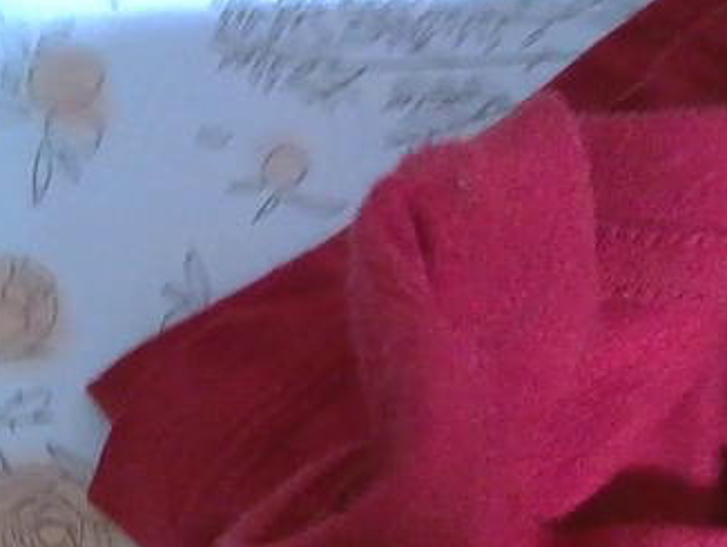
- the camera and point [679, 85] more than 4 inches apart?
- yes
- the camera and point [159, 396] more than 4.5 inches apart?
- yes
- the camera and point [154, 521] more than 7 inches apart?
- no
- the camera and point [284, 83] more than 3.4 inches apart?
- yes
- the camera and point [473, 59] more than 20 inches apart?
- no
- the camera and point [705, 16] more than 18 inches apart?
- no
